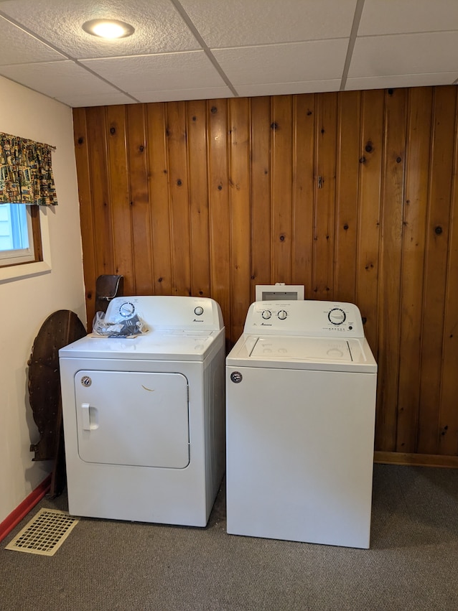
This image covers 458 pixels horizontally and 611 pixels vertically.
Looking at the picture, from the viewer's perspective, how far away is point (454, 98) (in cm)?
262

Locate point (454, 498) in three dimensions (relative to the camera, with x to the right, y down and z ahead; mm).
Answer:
(1212, 1037, 2625)

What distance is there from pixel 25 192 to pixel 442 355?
245 centimetres

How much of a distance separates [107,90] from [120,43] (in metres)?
0.69

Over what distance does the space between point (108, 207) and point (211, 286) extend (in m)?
0.82

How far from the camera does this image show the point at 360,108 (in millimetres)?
2721

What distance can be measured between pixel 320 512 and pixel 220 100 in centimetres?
227

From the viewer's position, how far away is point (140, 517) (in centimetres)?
244

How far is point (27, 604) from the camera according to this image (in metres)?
1.95

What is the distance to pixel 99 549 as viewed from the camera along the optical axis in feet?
7.40

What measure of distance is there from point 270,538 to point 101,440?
37.1 inches

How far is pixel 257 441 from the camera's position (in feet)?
7.41

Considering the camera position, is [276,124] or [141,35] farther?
[276,124]

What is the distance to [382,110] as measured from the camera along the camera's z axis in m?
2.70

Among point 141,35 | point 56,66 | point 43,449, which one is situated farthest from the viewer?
point 43,449

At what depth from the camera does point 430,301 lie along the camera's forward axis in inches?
111

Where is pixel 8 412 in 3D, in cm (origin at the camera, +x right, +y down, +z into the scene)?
(-109, 53, 242)

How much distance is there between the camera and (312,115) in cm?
277

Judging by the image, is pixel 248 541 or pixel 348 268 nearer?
pixel 248 541

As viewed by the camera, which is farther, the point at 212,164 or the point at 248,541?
the point at 212,164

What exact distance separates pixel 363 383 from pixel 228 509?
893 millimetres

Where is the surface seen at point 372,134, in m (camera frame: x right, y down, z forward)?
(0.80, -0.95, 2.73)

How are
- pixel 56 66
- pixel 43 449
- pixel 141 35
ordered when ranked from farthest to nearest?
pixel 43 449, pixel 56 66, pixel 141 35
